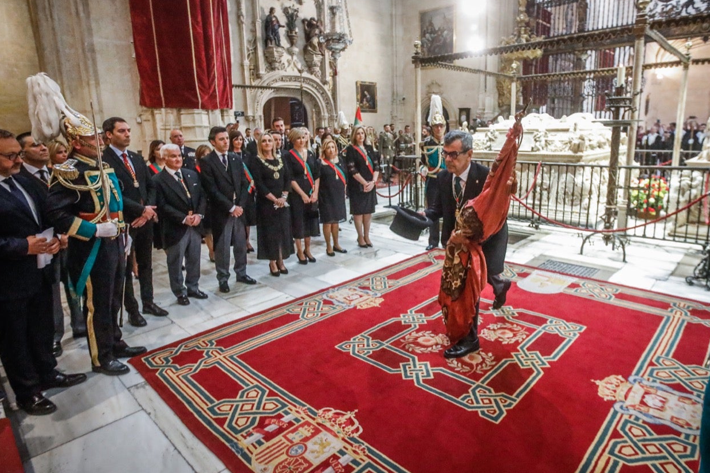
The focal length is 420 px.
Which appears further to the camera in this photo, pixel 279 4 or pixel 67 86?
pixel 279 4

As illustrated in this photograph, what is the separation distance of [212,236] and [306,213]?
1.28m

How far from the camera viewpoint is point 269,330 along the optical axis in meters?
4.13

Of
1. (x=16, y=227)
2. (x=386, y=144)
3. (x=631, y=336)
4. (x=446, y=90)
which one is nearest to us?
(x=16, y=227)

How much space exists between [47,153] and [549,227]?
23.2 feet

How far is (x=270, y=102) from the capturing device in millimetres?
16463

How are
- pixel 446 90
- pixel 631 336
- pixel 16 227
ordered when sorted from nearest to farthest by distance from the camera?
pixel 16 227 < pixel 631 336 < pixel 446 90

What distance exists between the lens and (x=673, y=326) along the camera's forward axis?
144 inches

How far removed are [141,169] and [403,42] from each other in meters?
17.2

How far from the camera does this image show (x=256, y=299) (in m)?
4.94

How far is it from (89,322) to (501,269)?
11.0 ft

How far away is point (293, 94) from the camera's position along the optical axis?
1612 centimetres

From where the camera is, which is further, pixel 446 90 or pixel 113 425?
pixel 446 90

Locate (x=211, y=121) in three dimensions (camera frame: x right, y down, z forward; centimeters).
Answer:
(-331, -269, 1010)

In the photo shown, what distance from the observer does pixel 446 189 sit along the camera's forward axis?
362 centimetres

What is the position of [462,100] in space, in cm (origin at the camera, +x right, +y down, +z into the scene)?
(452, -571, 1717)

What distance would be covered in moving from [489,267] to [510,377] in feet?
3.13

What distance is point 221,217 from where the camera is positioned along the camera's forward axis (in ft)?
17.3

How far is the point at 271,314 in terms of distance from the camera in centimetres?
449

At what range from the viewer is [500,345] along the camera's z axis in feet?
11.7

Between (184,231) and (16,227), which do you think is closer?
(16,227)

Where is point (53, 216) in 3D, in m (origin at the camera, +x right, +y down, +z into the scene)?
(-2.06, -0.14, 3.10)

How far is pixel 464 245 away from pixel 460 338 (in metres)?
0.81
